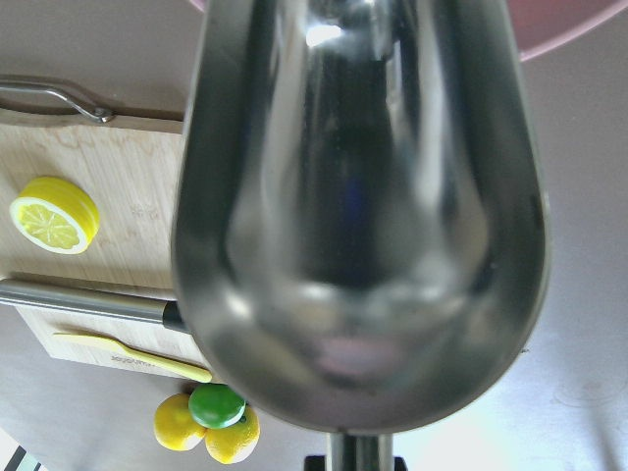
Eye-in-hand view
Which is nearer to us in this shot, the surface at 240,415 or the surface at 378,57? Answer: surface at 378,57
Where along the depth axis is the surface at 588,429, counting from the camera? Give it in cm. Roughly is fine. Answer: 49
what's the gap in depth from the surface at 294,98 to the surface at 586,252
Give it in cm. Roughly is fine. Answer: 18
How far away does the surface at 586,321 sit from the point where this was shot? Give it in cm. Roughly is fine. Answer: 37
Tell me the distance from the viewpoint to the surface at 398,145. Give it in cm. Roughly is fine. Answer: 14
